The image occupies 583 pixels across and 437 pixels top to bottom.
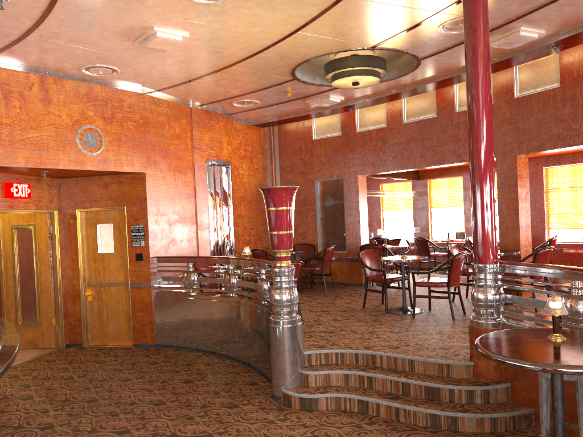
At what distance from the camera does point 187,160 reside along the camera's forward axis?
7.89m

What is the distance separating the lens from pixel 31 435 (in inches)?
168

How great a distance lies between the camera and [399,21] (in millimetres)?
4978

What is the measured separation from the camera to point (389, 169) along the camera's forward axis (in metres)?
8.84

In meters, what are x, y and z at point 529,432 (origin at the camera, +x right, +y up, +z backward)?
(1.82, -1.58, -3.86)

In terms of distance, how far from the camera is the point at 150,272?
7047mm

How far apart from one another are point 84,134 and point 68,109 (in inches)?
13.4

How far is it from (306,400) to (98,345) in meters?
4.08

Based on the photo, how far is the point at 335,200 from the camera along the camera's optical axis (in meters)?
9.70

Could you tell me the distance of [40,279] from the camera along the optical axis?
7275 mm

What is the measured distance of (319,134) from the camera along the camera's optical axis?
9.87 meters

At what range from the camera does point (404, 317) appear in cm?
640

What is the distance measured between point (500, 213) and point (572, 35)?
103 inches

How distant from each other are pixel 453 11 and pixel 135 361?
5.39m

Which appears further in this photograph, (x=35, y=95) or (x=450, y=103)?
(x=450, y=103)

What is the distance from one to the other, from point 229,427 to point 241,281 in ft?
7.11

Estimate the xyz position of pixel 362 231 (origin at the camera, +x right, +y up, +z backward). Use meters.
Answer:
(1.32, -0.11, -9.37)

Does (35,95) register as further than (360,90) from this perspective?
No

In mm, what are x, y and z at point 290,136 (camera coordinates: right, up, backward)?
(-29, 1808, -10224)

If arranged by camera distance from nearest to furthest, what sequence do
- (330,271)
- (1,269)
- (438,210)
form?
(1,269), (330,271), (438,210)

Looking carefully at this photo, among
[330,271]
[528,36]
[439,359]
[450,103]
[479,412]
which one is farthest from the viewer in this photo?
[330,271]

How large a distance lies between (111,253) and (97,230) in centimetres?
40

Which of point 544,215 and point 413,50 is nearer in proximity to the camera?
point 413,50
